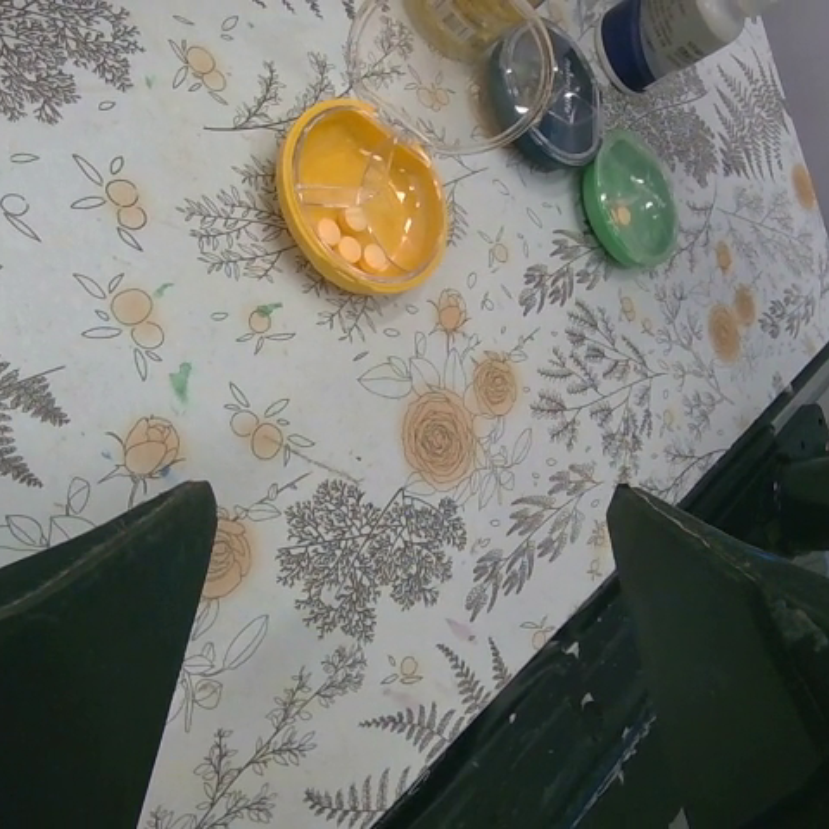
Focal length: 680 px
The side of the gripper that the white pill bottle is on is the right.
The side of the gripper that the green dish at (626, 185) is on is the right.
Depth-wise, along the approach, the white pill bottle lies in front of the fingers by 32 cm.
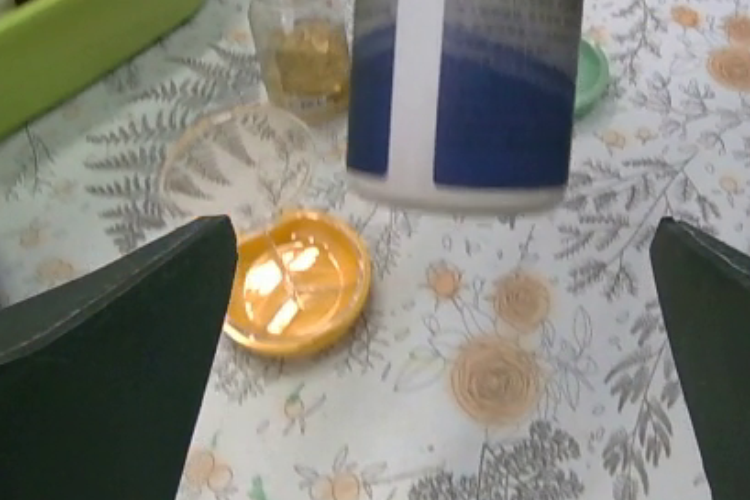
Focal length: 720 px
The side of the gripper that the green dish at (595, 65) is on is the right.
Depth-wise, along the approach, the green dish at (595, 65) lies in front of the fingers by 23 cm.
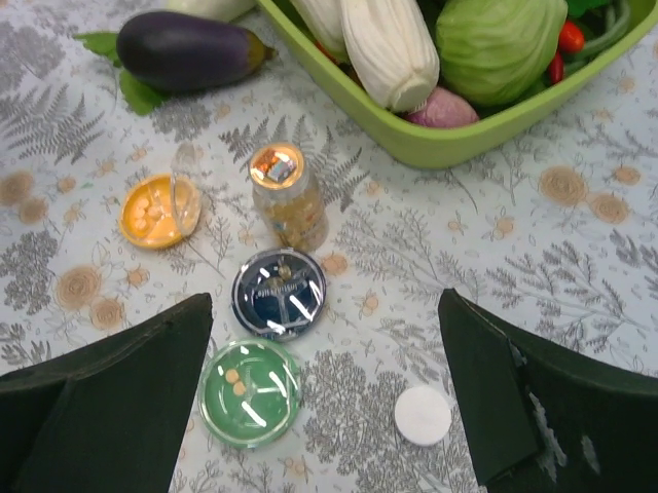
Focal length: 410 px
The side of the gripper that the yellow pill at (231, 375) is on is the left.
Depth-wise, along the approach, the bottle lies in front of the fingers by 12 cm.
